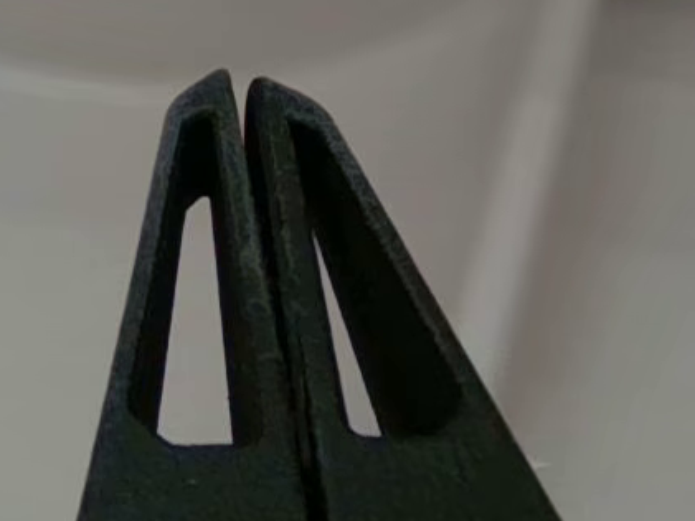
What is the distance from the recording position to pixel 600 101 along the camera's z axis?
40.6 centimetres

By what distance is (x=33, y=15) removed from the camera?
0.483 m

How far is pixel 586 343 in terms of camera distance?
361 mm

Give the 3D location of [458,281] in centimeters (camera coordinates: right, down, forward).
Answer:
(3.0, 0.5, 32.0)

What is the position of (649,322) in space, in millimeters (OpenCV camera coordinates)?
(94, 19, 364)

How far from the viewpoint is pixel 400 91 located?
0.427m

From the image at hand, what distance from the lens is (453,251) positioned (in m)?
0.333

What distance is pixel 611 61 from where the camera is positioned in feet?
1.360

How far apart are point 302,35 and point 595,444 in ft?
0.660

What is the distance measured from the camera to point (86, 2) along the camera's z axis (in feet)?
1.540

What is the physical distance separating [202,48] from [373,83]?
8.3 centimetres

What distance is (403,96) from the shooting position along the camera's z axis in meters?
0.424

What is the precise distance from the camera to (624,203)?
0.385 meters

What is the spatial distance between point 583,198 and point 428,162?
54 mm

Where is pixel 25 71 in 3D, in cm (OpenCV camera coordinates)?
(-15.8, -9.3, 50.2)
